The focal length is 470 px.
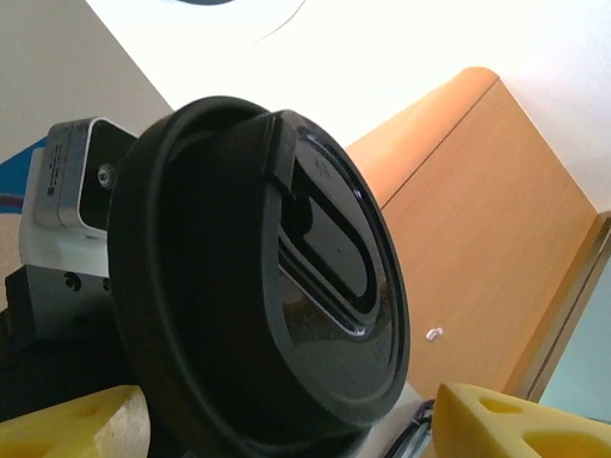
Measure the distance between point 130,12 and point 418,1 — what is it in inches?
46.97

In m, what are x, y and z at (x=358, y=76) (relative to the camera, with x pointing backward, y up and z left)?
(-1.850, 0.595, -0.206)

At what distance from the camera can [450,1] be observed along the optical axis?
57.72 inches

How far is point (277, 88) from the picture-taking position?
6.988 ft

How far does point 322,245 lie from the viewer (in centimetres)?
9.8

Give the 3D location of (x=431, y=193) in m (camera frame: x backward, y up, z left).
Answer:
(-1.334, 0.098, -0.351)

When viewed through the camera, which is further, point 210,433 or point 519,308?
point 519,308

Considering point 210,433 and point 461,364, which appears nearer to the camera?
point 210,433

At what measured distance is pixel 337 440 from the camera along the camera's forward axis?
0.102 meters

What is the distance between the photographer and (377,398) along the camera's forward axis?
10.0cm

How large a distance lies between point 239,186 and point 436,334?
48.22 inches

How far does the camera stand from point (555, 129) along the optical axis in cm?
155.5

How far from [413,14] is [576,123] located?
0.623 metres

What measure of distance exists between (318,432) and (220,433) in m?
0.020

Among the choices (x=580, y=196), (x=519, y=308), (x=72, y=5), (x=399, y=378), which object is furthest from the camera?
(x=580, y=196)

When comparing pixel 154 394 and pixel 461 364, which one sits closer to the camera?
pixel 154 394

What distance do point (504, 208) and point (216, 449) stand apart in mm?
1525

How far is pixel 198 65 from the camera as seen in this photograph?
203.3 cm

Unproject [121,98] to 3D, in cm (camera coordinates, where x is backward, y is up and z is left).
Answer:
(-75.9, 21.5, 30.4)

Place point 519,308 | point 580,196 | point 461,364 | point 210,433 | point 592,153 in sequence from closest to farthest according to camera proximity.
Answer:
point 210,433, point 461,364, point 519,308, point 592,153, point 580,196

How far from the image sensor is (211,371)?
0.262 feet

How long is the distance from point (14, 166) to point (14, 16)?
245 millimetres

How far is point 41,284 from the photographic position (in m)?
0.129
